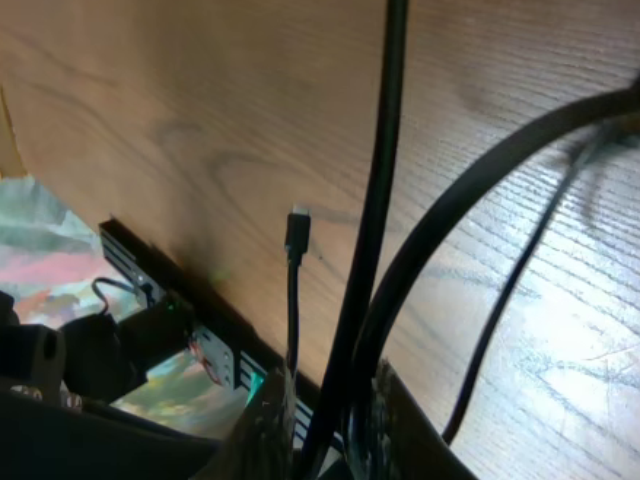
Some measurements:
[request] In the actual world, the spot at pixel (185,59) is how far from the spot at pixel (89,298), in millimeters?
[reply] approximately 857 mm
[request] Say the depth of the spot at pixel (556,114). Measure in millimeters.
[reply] approximately 218 mm
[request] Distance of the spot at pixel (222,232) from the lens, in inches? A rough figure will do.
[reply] approximately 18 in
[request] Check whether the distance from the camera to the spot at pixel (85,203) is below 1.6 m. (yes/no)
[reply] yes
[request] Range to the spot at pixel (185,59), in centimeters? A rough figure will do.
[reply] approximately 40 cm
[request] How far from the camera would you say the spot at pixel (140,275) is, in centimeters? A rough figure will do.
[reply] approximately 56 cm
